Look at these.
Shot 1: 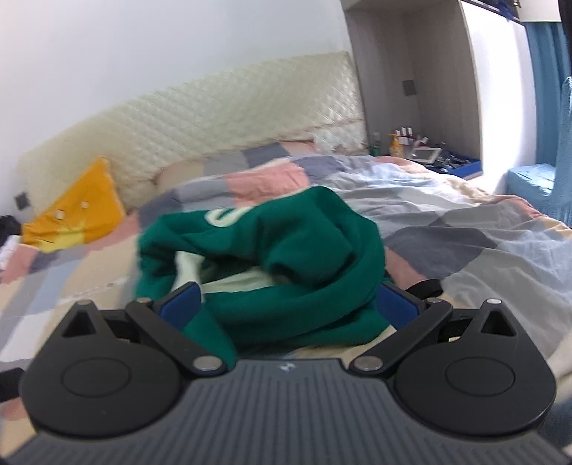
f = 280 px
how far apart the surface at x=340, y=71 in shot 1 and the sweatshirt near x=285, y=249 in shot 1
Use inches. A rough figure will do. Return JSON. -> {"answer_in": 46}
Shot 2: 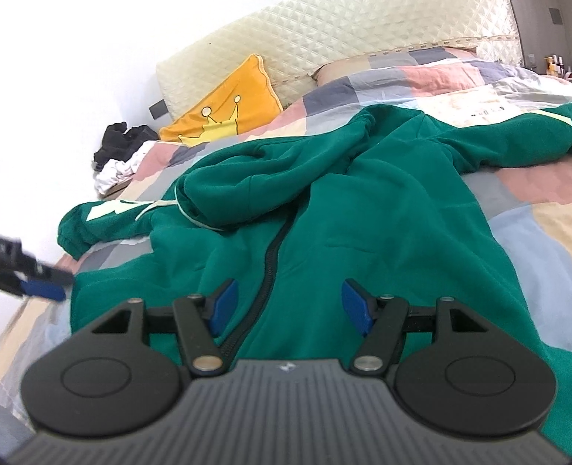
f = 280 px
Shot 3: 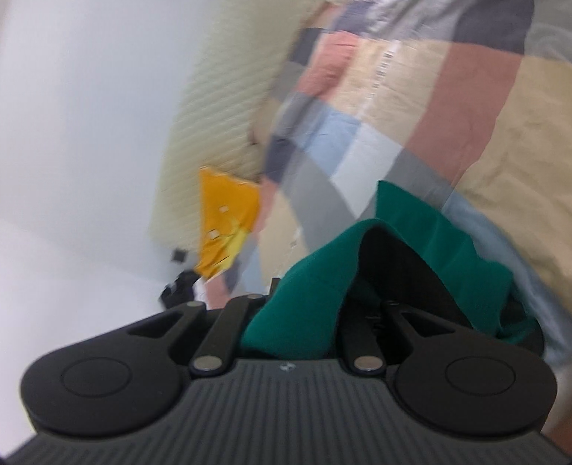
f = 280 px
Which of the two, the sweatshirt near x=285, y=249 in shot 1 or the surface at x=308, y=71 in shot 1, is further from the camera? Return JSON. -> {"answer": "surface at x=308, y=71 in shot 1"}
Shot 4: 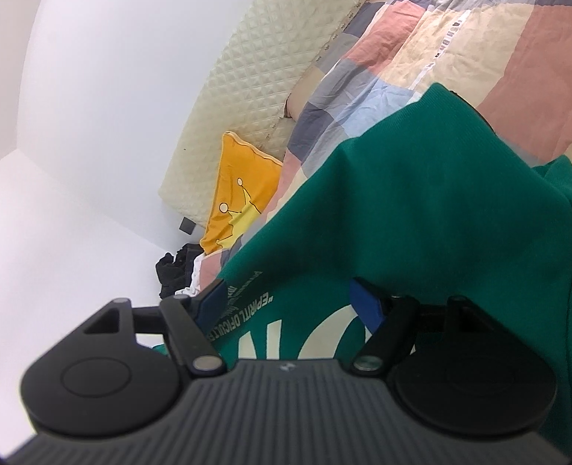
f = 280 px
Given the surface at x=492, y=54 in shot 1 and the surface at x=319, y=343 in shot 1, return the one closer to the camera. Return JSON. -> {"answer": "surface at x=319, y=343 in shot 1"}
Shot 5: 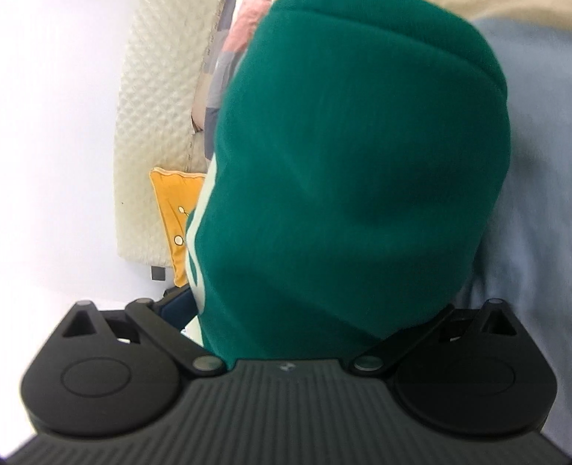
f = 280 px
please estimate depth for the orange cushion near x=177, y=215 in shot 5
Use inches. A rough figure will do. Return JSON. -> {"answer_in": 42}
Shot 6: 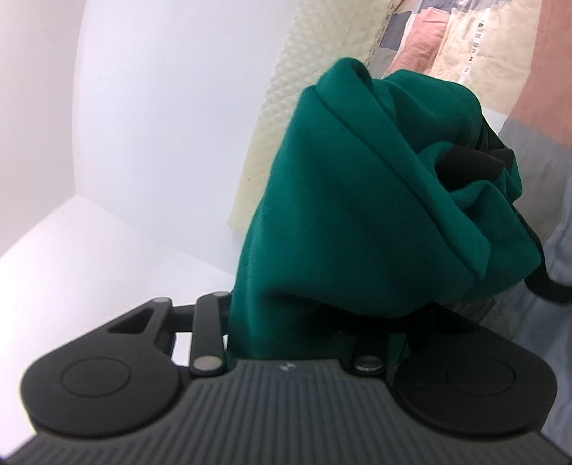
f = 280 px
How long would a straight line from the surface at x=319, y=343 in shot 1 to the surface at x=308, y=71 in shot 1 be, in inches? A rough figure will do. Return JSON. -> {"answer_in": 47}
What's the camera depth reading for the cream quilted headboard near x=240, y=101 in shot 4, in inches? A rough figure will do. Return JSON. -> {"answer_in": 41}
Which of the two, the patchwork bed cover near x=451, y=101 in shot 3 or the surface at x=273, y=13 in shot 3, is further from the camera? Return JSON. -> {"answer": "surface at x=273, y=13 in shot 3"}
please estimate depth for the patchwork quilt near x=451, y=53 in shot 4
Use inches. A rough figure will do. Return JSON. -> {"answer_in": 13}
